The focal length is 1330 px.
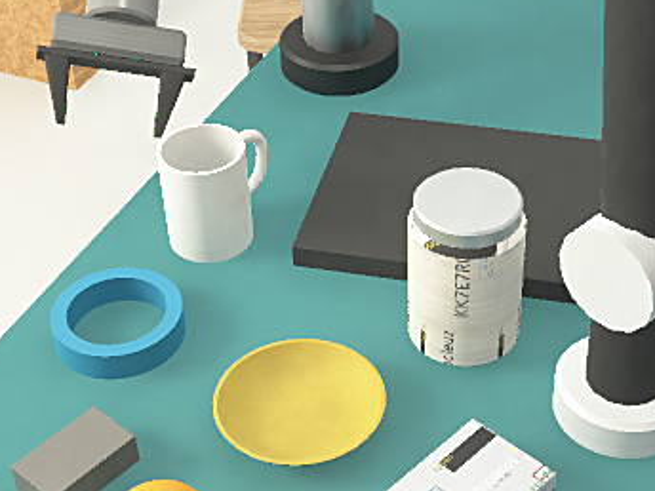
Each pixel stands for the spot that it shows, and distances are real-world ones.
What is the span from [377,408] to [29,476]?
24.1 cm

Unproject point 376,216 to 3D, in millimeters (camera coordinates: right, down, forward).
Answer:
(40, -24, 1098)

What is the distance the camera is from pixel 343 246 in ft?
3.508

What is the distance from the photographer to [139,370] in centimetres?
99.5

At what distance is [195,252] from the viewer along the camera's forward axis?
42.83 inches

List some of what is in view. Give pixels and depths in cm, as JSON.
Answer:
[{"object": "jar", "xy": [465, 265], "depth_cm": 91.8}, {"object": "mug", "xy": [210, 198], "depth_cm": 105.2}, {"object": "block", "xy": [75, 463], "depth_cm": 90.0}]

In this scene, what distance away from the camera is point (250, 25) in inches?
91.40

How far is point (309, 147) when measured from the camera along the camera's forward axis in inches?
47.72

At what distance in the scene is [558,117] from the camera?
4.046 ft

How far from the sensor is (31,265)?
2.565m

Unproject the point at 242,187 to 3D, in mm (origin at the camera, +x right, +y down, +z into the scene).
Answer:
(-68, -46, 1069)

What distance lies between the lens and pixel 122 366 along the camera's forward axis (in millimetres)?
987

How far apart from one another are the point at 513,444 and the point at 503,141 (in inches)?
13.22
